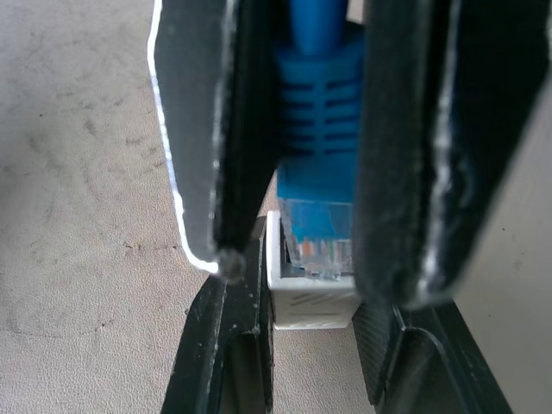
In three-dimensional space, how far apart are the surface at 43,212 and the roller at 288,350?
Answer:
I don't see the roller anywhere in the frame.
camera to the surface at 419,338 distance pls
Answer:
6.0 cm.
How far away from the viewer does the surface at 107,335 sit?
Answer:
10.1 cm.
